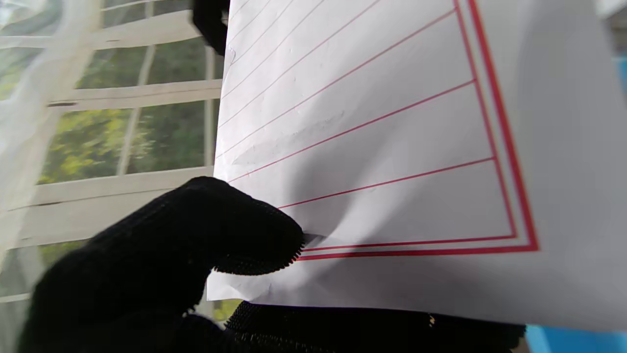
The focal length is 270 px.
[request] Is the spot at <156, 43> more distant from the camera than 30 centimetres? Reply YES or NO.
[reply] YES
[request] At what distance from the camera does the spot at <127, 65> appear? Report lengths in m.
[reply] 0.72 metres
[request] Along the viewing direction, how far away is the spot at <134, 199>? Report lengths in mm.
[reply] 532 millimetres
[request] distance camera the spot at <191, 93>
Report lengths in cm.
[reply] 67 centimetres
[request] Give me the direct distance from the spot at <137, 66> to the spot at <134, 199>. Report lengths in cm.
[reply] 41 centimetres
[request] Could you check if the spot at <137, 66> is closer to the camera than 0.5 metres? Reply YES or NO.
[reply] NO
